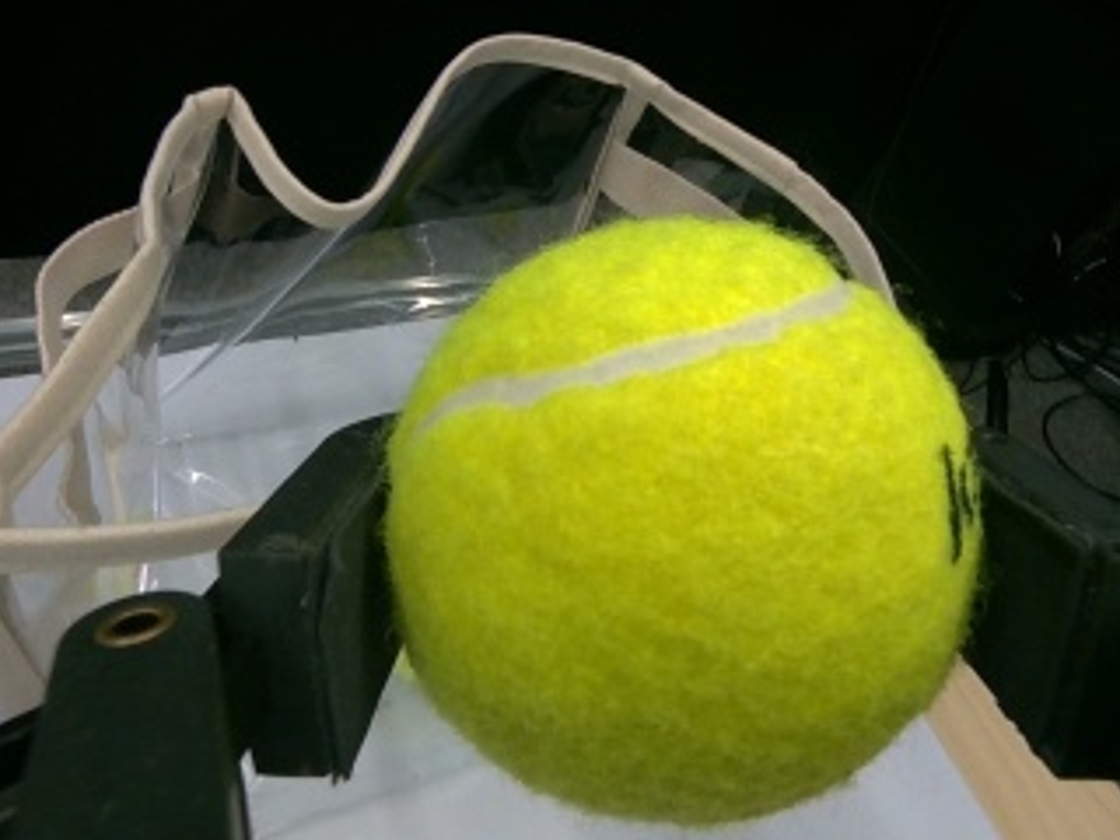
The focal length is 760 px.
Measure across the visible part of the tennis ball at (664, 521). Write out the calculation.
Actual span ≈ 6.0 cm
Opposite edges: (386, 521), (978, 521)
Span in the image = 978 - 386 = 592 px
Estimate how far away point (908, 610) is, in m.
0.069
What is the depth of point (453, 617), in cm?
7.3
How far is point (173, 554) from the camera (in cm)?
14.2
